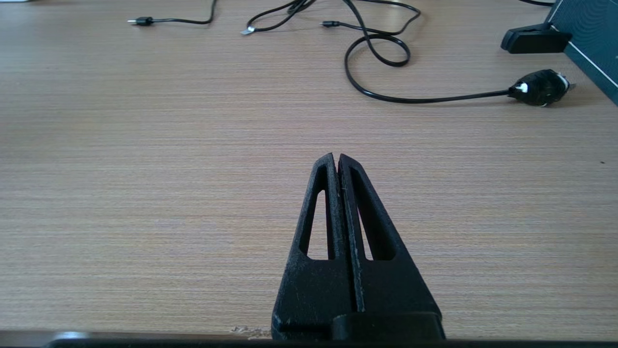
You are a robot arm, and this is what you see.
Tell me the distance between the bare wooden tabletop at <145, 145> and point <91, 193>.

0.059 metres

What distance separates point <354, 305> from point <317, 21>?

0.429 metres

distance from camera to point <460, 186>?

0.242 metres

